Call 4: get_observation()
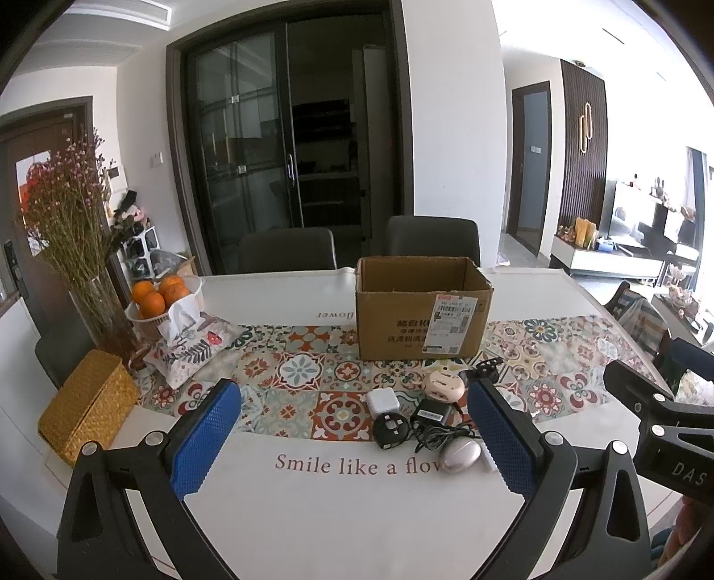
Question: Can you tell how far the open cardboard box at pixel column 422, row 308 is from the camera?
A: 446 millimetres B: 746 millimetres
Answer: A

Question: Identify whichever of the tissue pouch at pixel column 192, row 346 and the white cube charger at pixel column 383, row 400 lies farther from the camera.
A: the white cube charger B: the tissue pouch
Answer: B

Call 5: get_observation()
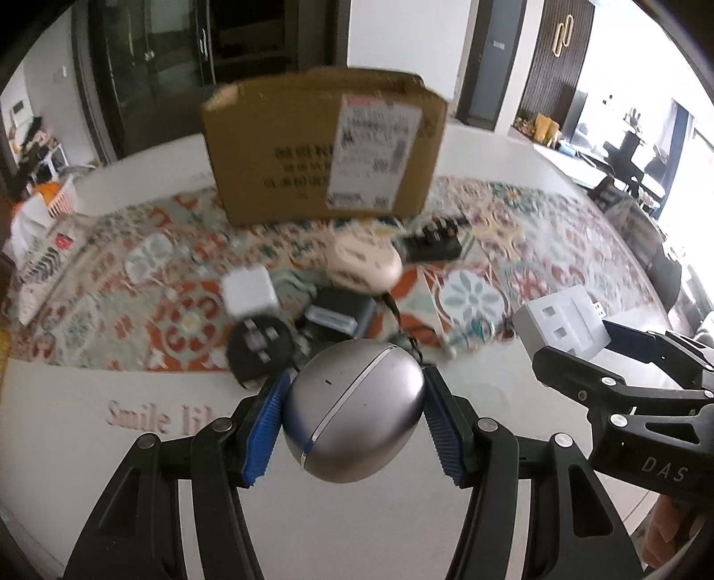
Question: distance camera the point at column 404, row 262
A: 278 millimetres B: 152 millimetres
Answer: A

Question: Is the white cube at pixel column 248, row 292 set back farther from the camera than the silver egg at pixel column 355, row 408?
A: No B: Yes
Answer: B

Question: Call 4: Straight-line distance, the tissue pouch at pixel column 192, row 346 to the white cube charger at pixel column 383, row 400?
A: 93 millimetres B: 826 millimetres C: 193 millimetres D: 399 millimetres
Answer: D

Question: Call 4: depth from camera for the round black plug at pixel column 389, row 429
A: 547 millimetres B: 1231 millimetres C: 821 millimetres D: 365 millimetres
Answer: D

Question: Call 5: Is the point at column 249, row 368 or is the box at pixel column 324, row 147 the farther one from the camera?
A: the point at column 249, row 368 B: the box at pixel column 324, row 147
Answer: B

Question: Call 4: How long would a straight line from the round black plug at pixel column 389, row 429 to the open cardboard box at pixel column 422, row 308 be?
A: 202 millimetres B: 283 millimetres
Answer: A

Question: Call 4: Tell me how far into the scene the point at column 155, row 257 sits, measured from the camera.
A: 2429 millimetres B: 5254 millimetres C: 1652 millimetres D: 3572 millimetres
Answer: C

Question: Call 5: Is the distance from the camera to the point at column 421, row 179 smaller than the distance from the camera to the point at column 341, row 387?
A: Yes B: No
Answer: B

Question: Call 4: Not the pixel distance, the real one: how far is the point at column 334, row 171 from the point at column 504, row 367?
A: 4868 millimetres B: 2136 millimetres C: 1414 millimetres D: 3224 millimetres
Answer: D

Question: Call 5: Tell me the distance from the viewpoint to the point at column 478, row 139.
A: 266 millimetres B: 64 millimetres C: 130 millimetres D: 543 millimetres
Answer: D

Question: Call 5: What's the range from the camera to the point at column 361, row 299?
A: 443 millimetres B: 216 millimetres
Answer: B

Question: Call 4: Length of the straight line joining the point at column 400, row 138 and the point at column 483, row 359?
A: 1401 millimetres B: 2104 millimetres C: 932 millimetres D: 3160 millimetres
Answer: A

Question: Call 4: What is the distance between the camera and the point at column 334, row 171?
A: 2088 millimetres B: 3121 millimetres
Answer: B

